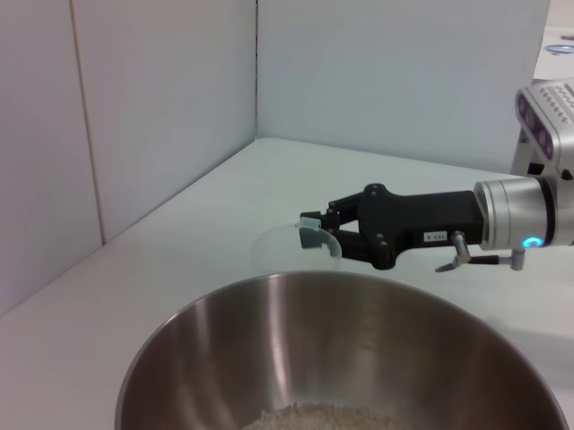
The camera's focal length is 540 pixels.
How far off is the bowl near (359, 341) from pixel (448, 335)? No need to be exact. Spell it out.
sixty-two millimetres
Please estimate how far pixel (48, 94) lies from pixel (139, 32). No need to be exact. Spell it out.
one hundred thirty-seven millimetres
Would you say the bowl near (359, 341) lies more than 800 millimetres from where the camera is?
no
